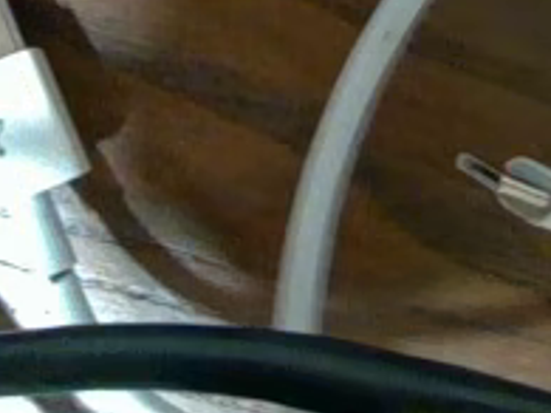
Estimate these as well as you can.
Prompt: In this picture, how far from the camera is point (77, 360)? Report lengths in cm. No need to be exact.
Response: 7cm

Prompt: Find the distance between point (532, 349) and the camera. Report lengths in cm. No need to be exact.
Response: 11cm

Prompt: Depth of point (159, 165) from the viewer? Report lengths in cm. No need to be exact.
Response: 10cm

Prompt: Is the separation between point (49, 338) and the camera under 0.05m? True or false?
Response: false

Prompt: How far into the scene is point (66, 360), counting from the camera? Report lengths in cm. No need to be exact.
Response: 7cm

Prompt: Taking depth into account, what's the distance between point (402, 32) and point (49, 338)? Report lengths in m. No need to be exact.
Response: 0.05m

